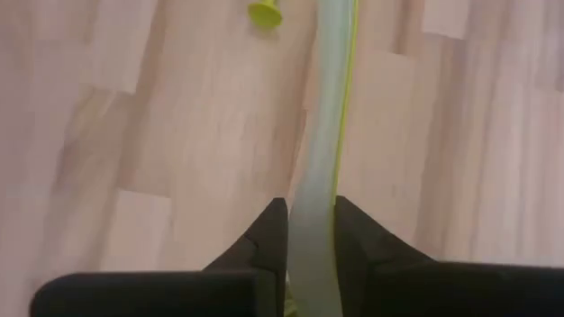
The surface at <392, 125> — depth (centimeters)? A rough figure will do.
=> I'd estimate 25 centimetres.
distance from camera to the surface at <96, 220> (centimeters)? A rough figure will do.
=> I'd say 23 centimetres.
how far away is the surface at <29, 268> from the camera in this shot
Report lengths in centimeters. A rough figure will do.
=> The surface at <29, 268> sits about 22 centimetres away.
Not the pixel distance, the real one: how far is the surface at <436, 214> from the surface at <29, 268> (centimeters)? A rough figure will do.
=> About 33 centimetres apart.
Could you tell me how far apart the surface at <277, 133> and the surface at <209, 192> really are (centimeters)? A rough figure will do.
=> The distance is about 7 centimetres.
